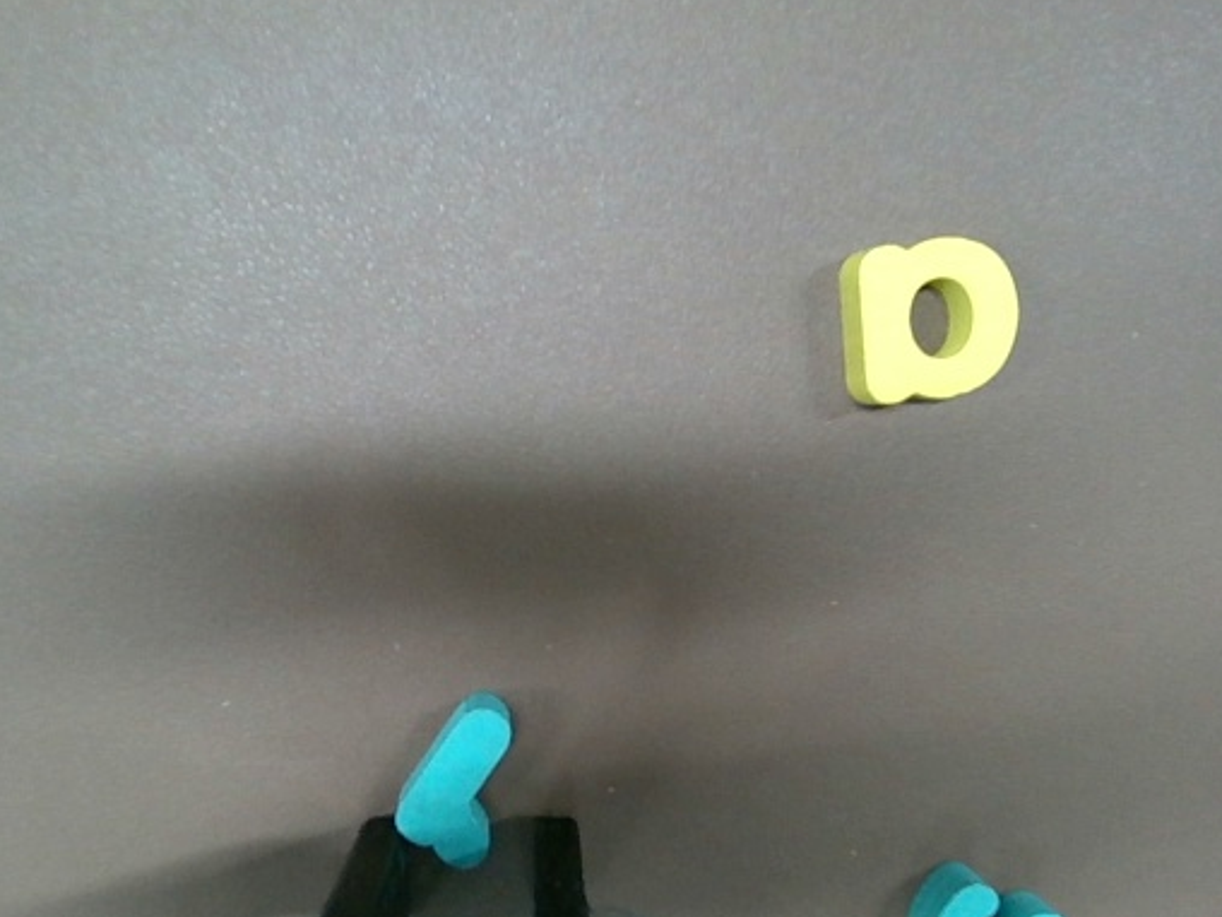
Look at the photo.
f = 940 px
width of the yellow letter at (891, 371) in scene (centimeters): 3
